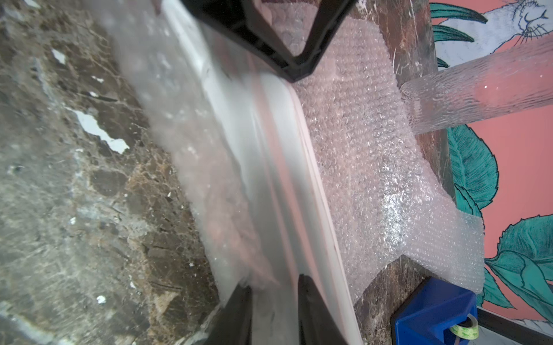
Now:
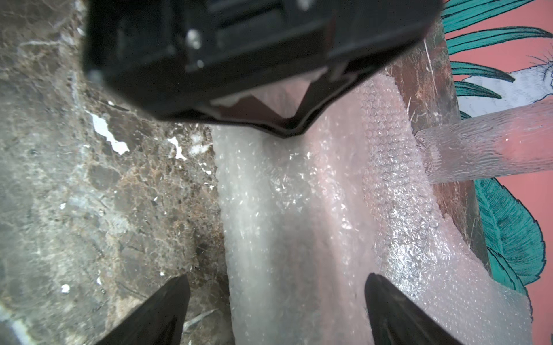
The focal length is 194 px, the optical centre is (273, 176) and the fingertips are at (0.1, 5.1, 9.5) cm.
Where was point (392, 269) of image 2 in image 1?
[385, 217]
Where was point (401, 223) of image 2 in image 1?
[391, 175]
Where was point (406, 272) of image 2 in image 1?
[397, 217]
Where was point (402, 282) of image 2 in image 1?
[394, 226]
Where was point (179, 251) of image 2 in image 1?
[203, 241]
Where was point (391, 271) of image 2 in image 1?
[385, 219]
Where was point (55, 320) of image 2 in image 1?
[99, 329]
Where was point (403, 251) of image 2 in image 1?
[394, 199]
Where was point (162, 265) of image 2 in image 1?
[190, 257]
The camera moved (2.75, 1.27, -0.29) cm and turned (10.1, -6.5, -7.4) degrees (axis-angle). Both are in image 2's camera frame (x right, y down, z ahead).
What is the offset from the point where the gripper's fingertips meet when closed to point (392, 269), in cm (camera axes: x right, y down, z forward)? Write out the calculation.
Same point in image 1: (385, 217)
Lens distortion: small
Without the rotation = (385, 217) rotated by (-10.1, 6.5, 7.4) degrees = (416, 278)
Disparity in x = 416 − 392 = 24 px
Pixels from centre = 416 − 273 = 143 px
Depth = (focal length × move right − pixels from centre × move ahead) ÷ disparity = (194 × 2.75 − 143 × (-0.29)) ÷ 24 = (533.5 − (-41.47)) ÷ 24 = 574.97 ÷ 24 = 24.0 cm
Right of the camera ≈ 14.7 cm
Down from the camera ≈ 10.7 cm
Offset = (right, down, depth) − fingertips = (14.7, 10.7, 24.0) − (0.1, 5.1, 9.5) = (14.6, 5.6, 14.5) cm
Would closing now pinch that exact spot? no
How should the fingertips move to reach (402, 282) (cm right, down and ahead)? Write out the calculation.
Same point in image 1: (394, 226)
Lens distortion: small
Without the rotation = (394, 226) rotated by (-10.1, 6.5, 7.4) degrees = (427, 291)
Disparity in x = 427 − 402 = 25 px
Pixels from centre = 427 − 273 = 154 px
Depth = (focal length × move right − pixels from centre × move ahead) ÷ disparity = (194 × 2.75 − 154 × (-0.29)) ÷ 25 = (533.5 − (-44.66)) ÷ 25 = 578.16 ÷ 25 = 23.1 cm
Right of the camera ≈ 15.4 cm
Down from the camera ≈ 11.7 cm
Offset = (right, down, depth) − fingertips = (15.4, 11.7, 23.1) − (0.1, 5.1, 9.5) = (15.3, 6.6, 13.6) cm
Would closing now pinch that exact spot? no
